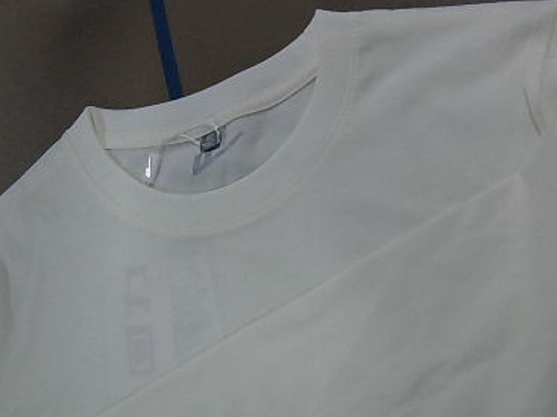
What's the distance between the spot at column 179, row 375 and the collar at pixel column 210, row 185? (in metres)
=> Estimated: 0.113 metres.
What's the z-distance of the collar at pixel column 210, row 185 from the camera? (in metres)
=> 0.425 metres, roughly.
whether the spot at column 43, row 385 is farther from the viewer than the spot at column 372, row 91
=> yep
